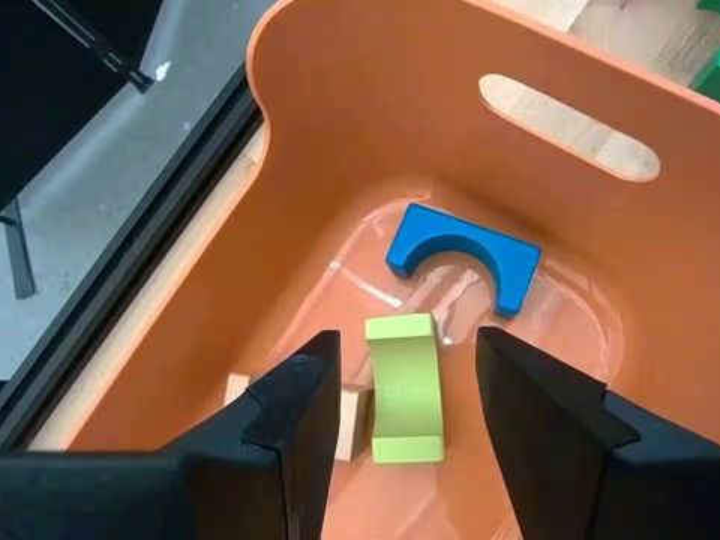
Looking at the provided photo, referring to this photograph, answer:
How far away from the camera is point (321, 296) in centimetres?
24.4

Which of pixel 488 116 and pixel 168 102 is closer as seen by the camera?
pixel 488 116

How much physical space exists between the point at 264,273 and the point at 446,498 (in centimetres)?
13.0

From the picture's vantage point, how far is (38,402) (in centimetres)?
25.9

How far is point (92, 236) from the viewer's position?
1.233 meters

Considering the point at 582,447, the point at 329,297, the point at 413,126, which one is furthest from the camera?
the point at 329,297

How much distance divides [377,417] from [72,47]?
1286mm

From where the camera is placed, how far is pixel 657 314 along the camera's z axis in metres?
0.191

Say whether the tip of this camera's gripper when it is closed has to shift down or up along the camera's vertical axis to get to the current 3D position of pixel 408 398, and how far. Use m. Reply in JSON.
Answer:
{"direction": "down", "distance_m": 0.036}

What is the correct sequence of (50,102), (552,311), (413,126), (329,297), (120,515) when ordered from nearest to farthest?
(120,515), (413,126), (552,311), (329,297), (50,102)

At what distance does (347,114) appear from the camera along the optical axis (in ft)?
0.624

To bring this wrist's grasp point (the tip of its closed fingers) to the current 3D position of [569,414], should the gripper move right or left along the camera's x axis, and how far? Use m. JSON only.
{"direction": "right", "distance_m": 0.018}

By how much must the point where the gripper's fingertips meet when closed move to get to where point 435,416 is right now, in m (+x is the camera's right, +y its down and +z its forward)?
(0.021, 0.042, 0.096)

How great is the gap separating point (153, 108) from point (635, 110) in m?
1.354

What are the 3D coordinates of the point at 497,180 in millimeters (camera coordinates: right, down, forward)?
(58, -38, 204)

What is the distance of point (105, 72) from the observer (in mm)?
1229

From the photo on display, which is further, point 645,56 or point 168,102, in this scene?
point 168,102

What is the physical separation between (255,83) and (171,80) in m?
1.289

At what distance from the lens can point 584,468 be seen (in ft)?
0.201

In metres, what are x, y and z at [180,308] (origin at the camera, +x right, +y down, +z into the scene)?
(-0.070, 0.015, 0.190)

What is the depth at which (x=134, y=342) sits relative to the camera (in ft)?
0.601

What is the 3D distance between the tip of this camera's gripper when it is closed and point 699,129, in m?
0.094

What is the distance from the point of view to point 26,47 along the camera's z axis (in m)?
1.058

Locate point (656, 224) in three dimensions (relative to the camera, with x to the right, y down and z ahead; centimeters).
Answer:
(9.8, -1.5, 15.9)

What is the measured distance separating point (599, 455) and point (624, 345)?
17.5cm

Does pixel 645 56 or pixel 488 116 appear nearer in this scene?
pixel 488 116

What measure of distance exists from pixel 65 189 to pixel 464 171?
1.357m
